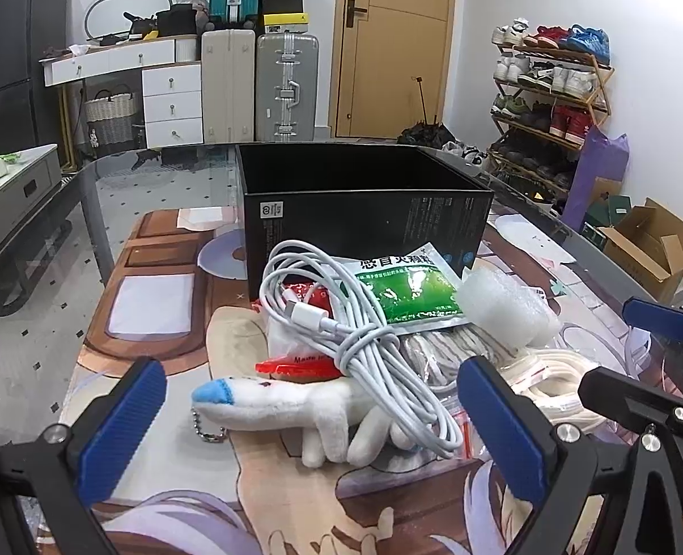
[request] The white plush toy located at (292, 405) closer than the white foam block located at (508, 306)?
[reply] yes
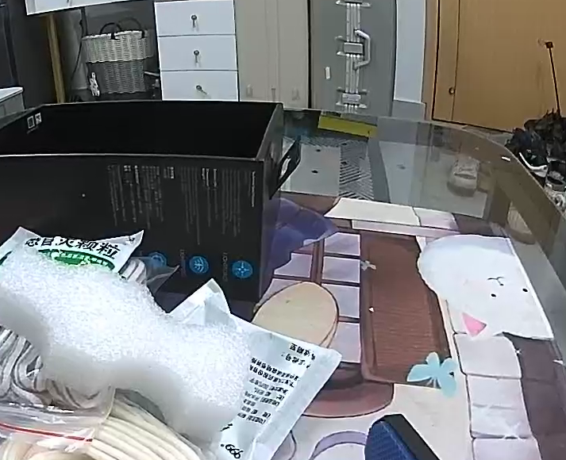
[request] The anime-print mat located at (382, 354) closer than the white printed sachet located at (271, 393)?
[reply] no
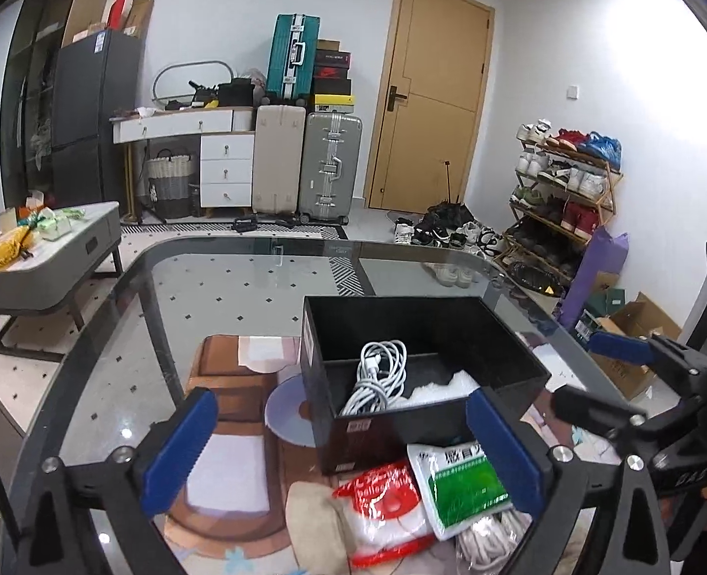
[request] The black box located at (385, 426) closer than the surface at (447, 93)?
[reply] yes
